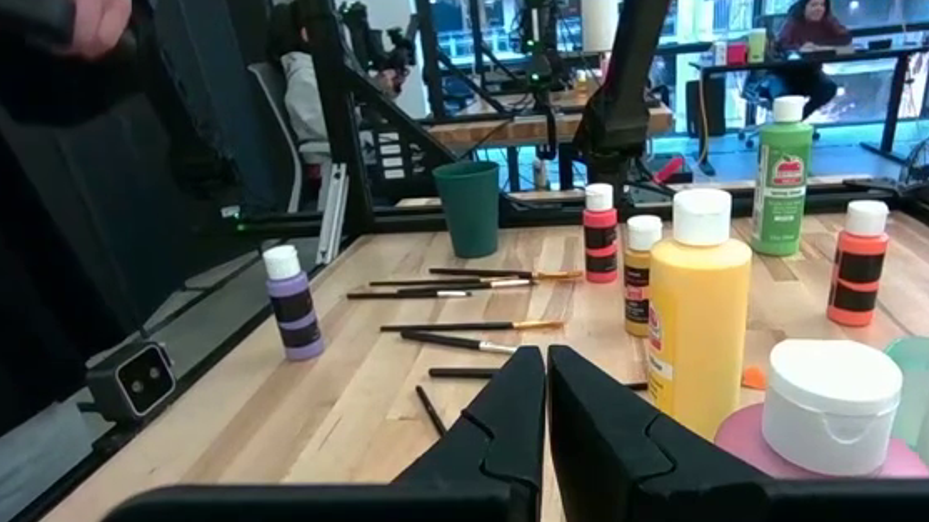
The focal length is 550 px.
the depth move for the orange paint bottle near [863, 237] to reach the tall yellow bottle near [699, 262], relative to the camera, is closer
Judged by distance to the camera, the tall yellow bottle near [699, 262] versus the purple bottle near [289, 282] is closer.
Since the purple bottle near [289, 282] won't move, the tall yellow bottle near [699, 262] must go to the left in the image to meet it.
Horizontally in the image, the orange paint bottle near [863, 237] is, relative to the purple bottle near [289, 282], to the right.
